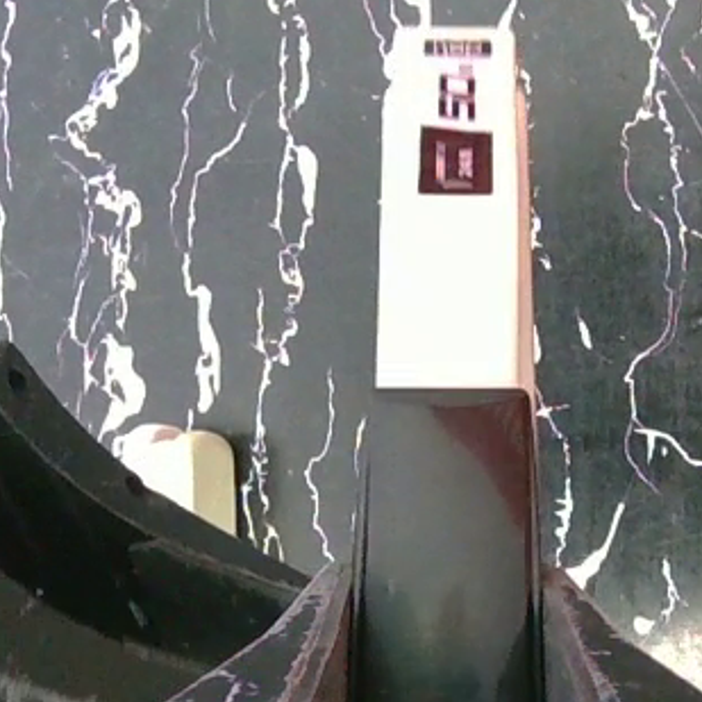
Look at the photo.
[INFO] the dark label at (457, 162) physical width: 1.3 cm
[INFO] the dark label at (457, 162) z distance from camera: 15.8 cm
